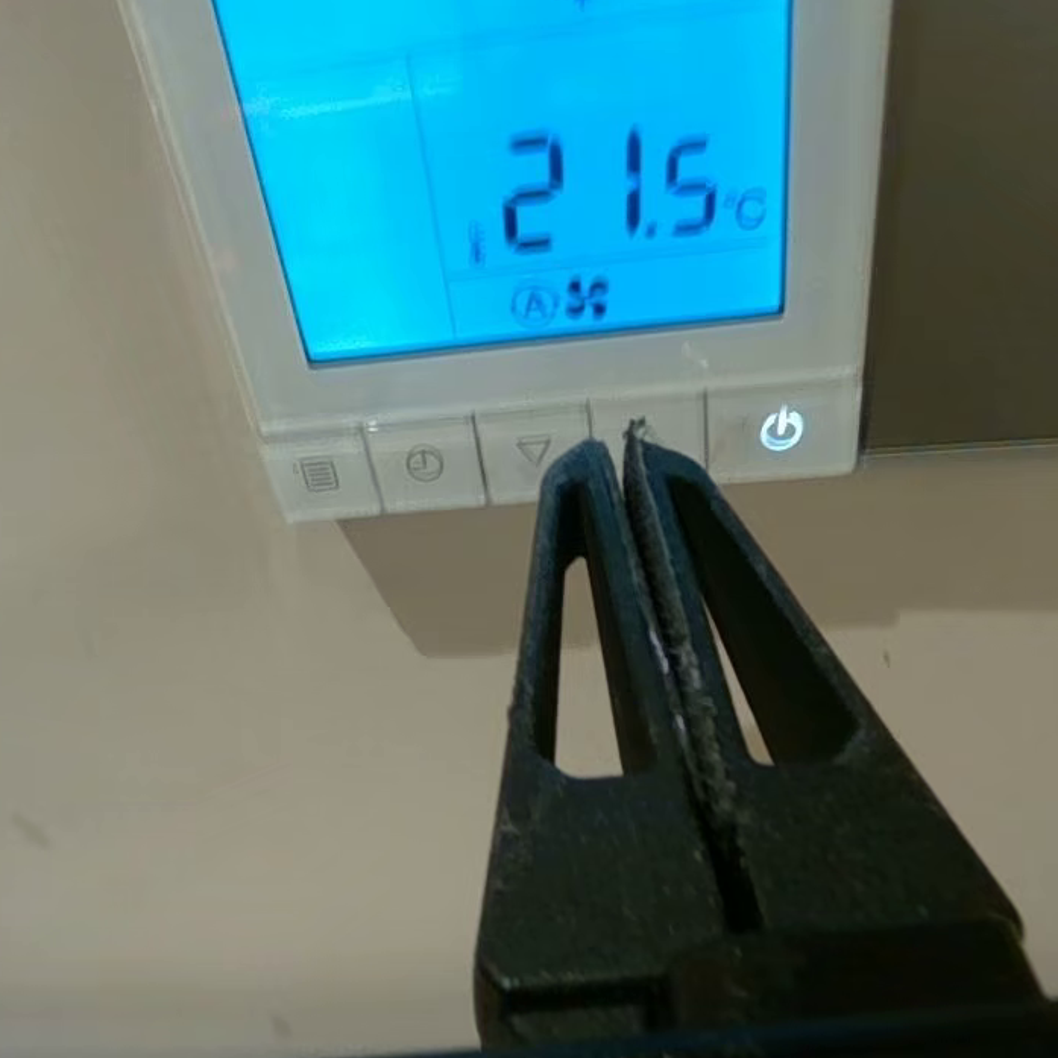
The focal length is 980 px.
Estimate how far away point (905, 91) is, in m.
0.12
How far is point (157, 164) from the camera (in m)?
0.14
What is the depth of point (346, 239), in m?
0.13
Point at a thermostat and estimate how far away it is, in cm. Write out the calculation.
Pixel: (530, 170)
Opposite edges: (204, 248), (870, 248)
Span in the image = 870 − 204 = 666 px
Physical span ≈ 8.7 cm
Distance = focal length × physical span / span in the image = 980 × 8.7 / 666 = 12.8 cm
